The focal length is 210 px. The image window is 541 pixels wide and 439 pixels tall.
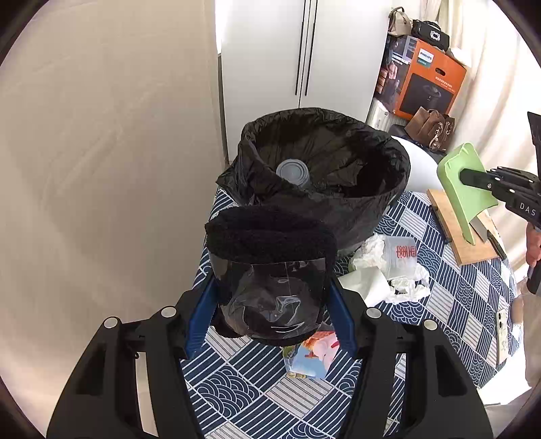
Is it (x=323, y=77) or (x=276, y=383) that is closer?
(x=276, y=383)

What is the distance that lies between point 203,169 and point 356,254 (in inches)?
33.32

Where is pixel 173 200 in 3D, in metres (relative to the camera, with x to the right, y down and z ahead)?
(-0.323, -0.064, 0.645)

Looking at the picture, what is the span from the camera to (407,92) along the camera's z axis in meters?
0.809

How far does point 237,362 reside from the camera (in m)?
0.252

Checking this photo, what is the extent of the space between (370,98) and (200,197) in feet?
4.073

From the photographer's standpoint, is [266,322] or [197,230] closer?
[266,322]

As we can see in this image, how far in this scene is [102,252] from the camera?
0.299 metres

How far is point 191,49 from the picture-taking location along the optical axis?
1.817 ft

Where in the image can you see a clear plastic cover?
(270, 270)

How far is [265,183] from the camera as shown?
0.234m

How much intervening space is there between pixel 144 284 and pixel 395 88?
1467 millimetres

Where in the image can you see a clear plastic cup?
(392, 263)

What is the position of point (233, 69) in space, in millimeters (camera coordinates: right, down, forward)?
(-223, -907, 1008)

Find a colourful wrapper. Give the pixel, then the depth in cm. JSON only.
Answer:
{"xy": [310, 358], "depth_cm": 24.1}

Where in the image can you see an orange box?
[425,81]

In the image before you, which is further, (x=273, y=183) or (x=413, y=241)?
(x=413, y=241)

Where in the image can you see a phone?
(501, 334)

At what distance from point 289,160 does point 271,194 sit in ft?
0.515

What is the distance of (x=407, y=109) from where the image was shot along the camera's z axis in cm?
89.5

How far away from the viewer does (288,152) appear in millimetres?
393

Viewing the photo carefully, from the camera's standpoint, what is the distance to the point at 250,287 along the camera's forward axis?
0.091m

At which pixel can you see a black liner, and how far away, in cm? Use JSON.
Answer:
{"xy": [324, 169], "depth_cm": 42.1}
